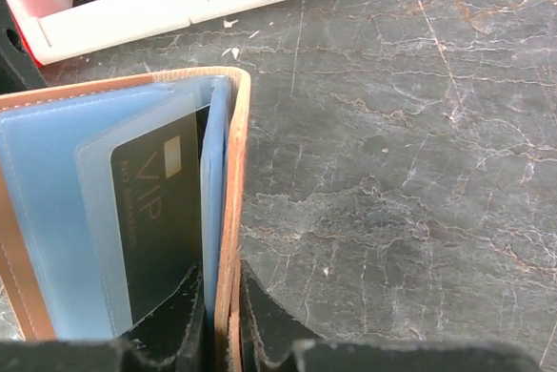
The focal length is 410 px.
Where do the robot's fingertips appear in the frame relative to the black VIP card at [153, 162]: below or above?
below
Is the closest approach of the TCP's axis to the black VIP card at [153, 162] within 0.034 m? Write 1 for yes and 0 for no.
0
